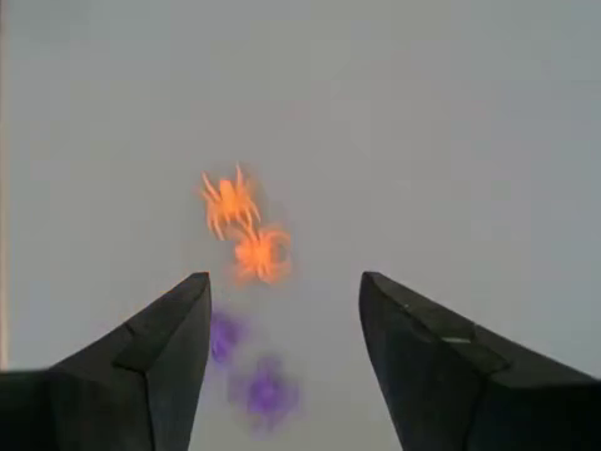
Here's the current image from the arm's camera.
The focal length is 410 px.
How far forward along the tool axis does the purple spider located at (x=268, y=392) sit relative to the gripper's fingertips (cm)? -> 5.4 cm
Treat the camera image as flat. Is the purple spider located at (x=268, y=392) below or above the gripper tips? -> below
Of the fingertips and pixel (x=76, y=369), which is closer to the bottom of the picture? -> pixel (x=76, y=369)
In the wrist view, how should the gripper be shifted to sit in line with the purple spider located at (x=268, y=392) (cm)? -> 0.2 cm to the left, 8.3 cm down
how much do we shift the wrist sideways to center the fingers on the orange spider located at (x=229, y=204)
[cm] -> 2.0 cm to the left
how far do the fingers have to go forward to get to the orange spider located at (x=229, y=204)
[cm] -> 9.2 cm
